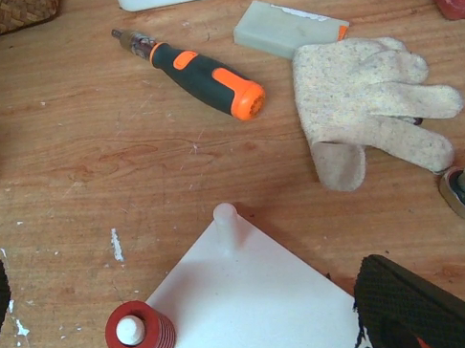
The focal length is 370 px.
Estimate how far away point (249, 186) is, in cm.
29.6
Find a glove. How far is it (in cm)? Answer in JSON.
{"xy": [358, 90], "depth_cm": 30.0}
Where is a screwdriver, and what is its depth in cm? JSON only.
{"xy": [207, 78], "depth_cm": 31.5}
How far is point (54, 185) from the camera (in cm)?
32.8
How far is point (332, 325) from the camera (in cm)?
22.4
